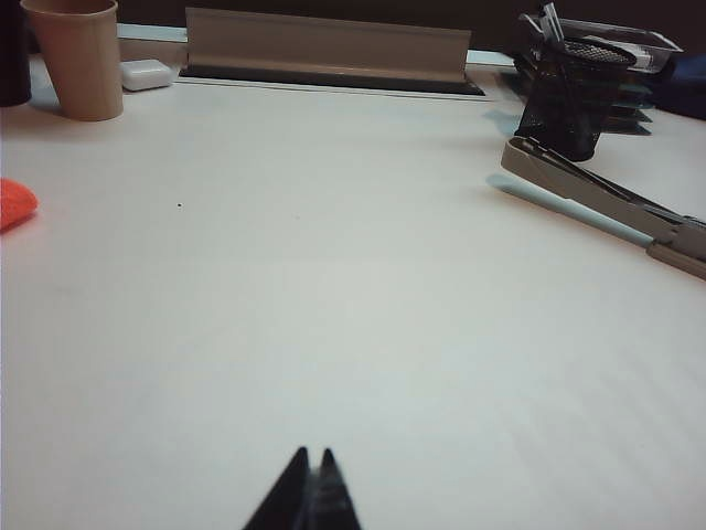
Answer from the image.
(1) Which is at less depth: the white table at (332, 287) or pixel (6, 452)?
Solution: Pixel (6, 452), by the look of it.
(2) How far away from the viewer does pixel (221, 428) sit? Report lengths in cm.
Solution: I'd say 23.1 cm.
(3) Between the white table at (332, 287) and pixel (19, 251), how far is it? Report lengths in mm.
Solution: Around 195 mm.
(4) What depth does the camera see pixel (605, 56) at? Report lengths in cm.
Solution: 49.6 cm from the camera.
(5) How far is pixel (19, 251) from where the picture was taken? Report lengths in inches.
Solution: Its depth is about 12.3 in.
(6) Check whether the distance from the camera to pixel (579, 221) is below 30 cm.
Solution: no
